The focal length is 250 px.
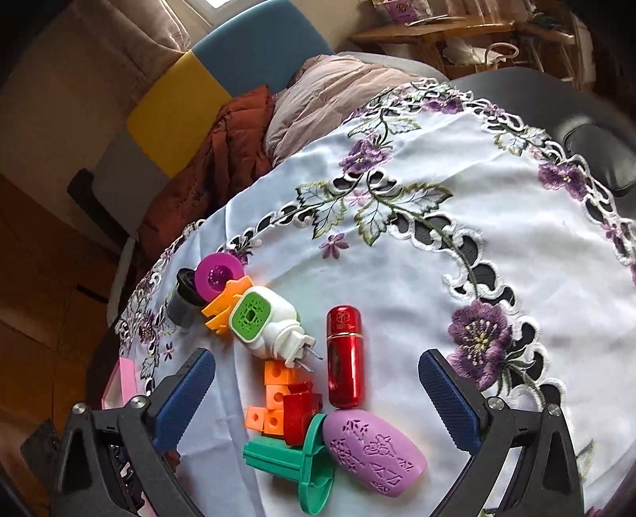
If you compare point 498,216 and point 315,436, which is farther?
point 498,216

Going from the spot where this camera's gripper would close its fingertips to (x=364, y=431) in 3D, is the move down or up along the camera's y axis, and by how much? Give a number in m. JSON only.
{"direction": "down", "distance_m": 0.054}

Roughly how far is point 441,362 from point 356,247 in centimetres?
14.2

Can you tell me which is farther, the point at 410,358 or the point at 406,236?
the point at 406,236

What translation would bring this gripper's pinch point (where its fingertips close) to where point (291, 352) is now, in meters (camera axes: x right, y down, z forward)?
(-0.019, 0.016, 0.037)

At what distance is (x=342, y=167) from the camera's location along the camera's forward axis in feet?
0.888

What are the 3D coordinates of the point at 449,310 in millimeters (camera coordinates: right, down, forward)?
(93, 23, 151)

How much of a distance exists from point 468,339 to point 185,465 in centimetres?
31.6

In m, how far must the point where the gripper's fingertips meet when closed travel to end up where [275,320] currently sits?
0.058

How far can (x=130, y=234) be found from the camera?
34.68 inches

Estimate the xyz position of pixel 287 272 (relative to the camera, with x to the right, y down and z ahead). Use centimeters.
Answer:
(-2.9, -0.6, 24.2)

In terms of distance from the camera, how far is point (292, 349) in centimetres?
16.7

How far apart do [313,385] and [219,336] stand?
12.9cm

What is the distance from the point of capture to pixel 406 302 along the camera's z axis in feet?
0.562

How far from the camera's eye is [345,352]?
0.156 m

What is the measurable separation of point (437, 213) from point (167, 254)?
1.534ft

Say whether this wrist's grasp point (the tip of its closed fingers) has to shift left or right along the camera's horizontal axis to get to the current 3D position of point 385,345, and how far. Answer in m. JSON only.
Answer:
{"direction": "right", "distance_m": 0.048}

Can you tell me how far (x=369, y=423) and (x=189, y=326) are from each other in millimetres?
236

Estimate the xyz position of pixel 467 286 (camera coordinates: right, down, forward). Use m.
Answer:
(0.108, 0.006, 0.151)

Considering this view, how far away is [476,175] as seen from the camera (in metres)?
0.178

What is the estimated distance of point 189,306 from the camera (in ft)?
0.825

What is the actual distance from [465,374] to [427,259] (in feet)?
0.299

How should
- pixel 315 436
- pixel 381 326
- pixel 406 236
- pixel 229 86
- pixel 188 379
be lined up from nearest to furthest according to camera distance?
pixel 188 379 < pixel 315 436 < pixel 381 326 < pixel 406 236 < pixel 229 86

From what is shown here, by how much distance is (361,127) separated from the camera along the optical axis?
0.933ft

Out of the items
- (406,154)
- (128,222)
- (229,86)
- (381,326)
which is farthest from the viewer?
(128,222)

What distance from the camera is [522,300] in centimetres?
12.3
